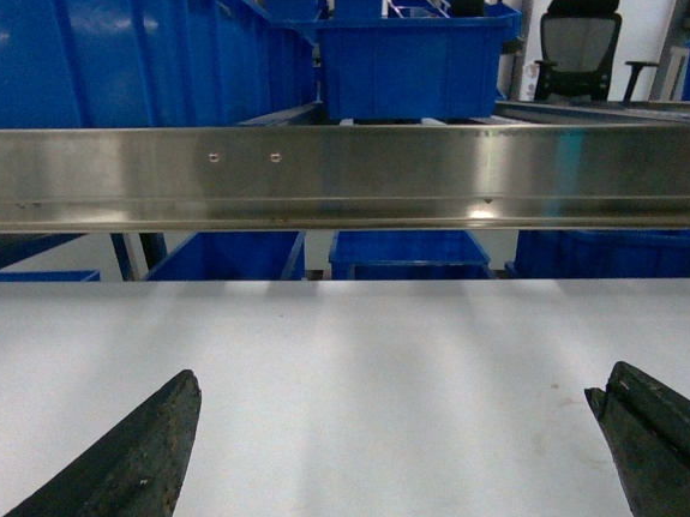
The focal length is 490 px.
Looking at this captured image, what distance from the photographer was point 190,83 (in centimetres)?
46.4

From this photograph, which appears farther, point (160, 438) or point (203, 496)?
point (203, 496)

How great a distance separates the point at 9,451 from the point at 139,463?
361mm

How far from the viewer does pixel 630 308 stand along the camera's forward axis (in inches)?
19.53

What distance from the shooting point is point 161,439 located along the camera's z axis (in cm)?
8.1

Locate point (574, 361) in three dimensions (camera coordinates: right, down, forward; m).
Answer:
(0.204, 0.092, 0.422)

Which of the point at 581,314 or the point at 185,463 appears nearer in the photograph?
the point at 185,463

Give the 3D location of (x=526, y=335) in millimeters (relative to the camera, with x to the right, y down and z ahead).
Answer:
(174, 74, 459)

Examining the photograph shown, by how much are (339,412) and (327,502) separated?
8.0 centimetres

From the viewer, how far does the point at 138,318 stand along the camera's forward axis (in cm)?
49.8

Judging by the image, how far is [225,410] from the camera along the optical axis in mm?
381

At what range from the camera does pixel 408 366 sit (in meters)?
0.42

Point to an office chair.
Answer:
[581,41]

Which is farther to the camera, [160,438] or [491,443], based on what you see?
[491,443]

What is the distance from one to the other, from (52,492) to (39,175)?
1.566 feet

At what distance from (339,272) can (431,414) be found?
2.917 ft

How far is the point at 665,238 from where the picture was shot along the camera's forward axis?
79.9 centimetres

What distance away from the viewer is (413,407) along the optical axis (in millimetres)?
378
